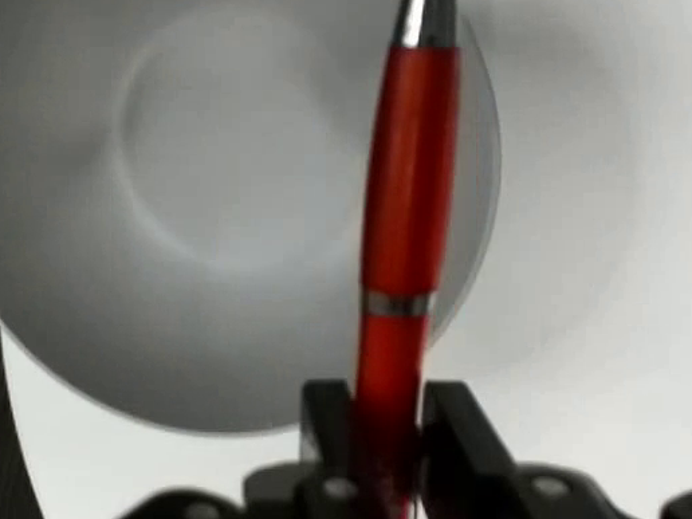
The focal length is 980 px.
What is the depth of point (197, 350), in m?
0.356
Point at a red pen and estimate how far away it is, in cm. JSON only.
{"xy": [408, 191], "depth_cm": 14.7}
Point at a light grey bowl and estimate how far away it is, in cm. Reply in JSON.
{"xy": [158, 83], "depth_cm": 35.0}
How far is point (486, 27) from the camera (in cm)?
32.5
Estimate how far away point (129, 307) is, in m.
0.361
